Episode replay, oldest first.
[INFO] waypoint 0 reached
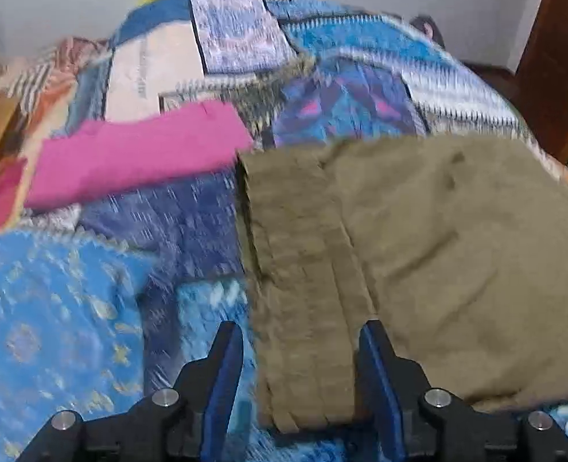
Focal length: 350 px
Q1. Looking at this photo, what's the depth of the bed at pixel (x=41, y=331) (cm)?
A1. 19.7 cm

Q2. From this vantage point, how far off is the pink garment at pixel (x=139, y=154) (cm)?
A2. 35.0 cm

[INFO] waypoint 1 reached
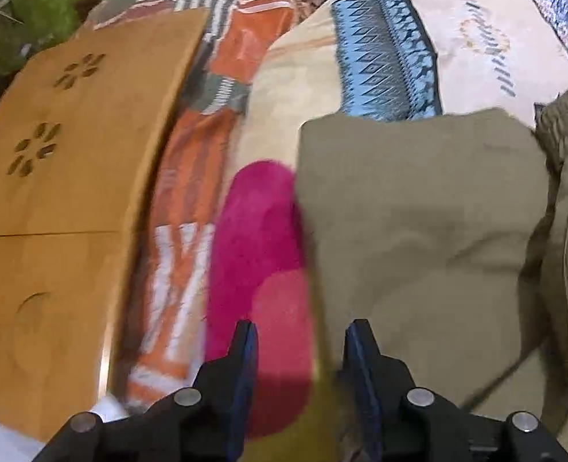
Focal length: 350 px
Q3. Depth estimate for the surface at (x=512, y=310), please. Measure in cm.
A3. 12.2 cm

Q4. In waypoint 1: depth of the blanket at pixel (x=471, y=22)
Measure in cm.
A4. 26.6 cm

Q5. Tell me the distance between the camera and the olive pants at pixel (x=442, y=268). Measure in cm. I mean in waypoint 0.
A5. 17.1 cm

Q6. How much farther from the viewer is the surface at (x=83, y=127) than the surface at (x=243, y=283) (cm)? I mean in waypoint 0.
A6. 17.9 cm

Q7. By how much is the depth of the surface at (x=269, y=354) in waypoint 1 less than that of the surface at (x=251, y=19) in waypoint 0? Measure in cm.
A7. 47.0 cm

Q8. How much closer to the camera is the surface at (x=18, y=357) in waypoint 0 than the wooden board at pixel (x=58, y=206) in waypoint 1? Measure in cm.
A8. 8.3 cm

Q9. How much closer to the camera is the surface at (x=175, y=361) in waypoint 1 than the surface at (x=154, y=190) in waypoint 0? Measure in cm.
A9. 6.1 cm

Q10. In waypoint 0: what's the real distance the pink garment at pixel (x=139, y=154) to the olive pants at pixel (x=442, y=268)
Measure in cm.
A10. 31.5 cm

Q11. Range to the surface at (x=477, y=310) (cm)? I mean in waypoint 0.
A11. 15.3 cm

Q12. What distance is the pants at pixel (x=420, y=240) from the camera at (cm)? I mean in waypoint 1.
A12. 13.8 cm

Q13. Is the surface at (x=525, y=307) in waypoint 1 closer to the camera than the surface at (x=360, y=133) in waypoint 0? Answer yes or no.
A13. yes

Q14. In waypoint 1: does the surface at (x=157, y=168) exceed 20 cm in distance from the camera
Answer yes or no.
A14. yes

